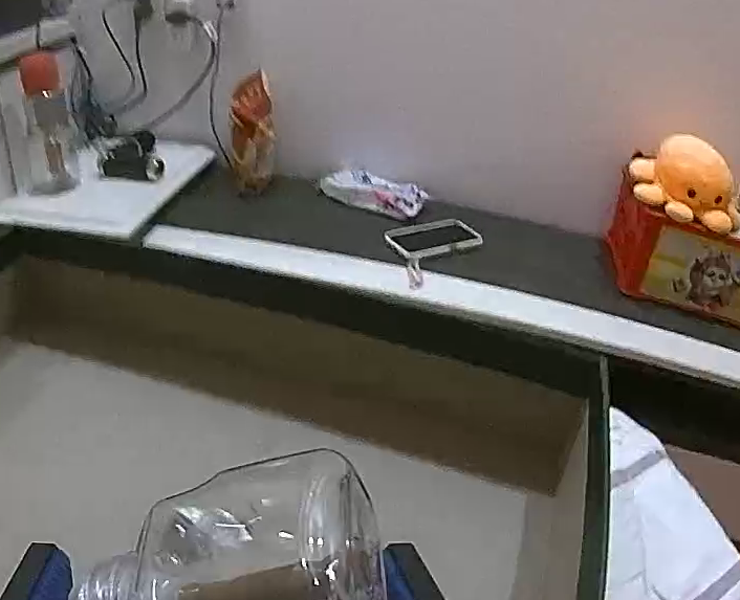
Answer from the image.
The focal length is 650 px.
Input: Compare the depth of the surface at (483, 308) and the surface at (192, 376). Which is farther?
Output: surface at (483, 308)
